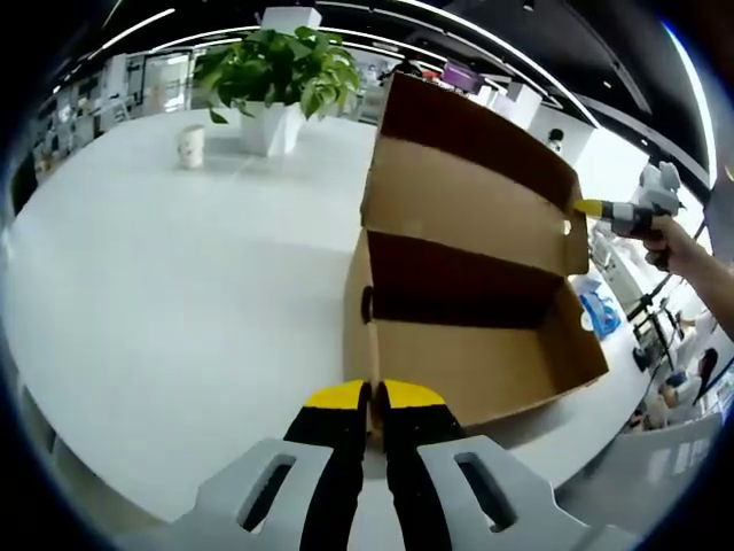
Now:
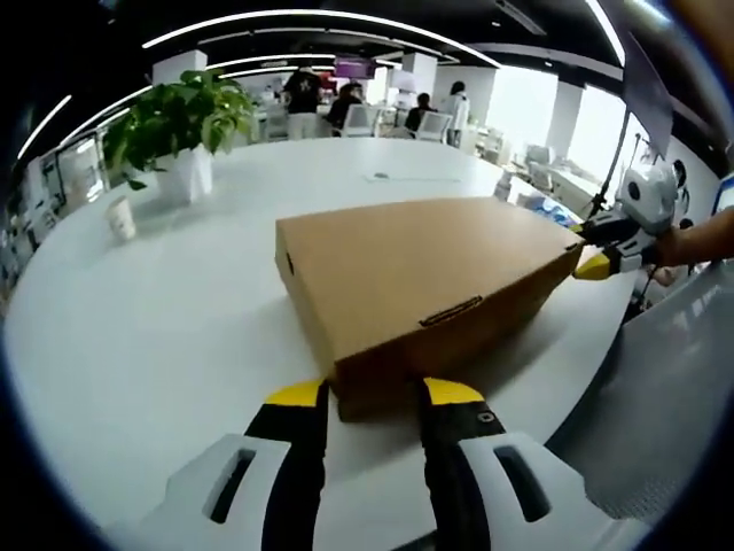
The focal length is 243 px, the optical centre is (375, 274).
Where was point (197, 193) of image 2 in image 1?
[277, 148]
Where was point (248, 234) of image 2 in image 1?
[317, 211]
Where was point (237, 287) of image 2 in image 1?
[291, 263]
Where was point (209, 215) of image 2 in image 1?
[283, 174]
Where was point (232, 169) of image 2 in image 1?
[318, 136]
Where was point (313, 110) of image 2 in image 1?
hidden
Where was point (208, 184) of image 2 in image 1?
[290, 143]
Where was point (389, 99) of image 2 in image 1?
hidden
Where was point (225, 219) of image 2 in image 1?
[298, 186]
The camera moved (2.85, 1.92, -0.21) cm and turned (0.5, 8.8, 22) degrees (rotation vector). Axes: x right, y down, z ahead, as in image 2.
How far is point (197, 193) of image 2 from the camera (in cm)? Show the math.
Match in image 1: (277, 148)
Lens distortion: too large to triangulate
Depth ≈ 41.4 cm
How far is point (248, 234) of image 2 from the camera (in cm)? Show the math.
Match in image 1: (317, 211)
Lens distortion: too large to triangulate
Depth ≈ 34.2 cm
